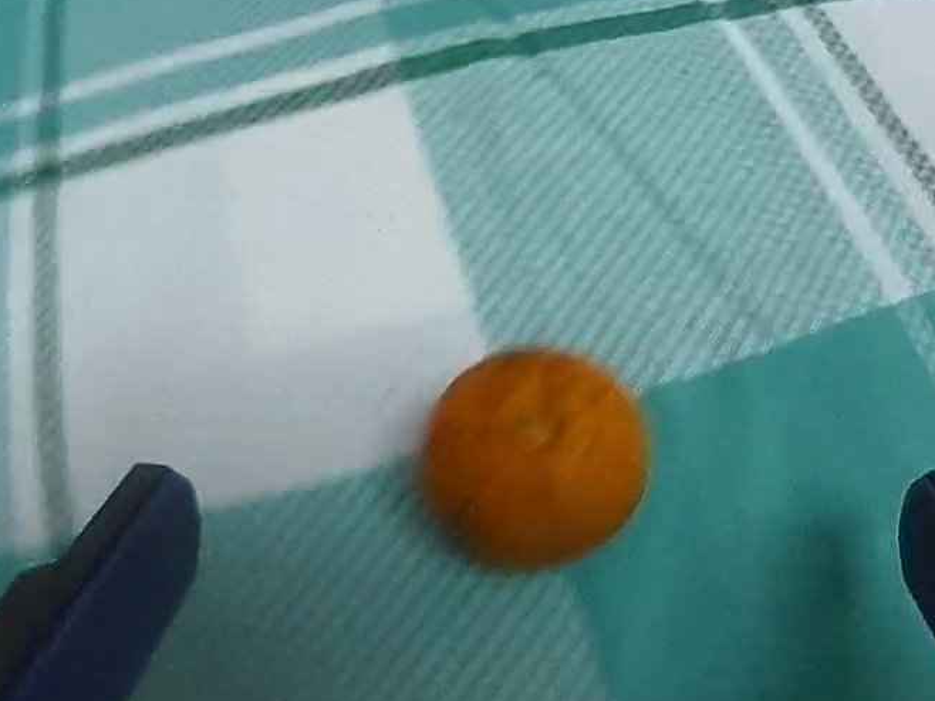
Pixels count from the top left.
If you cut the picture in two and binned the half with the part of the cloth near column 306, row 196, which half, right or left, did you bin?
Left
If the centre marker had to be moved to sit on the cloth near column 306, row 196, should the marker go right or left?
Left
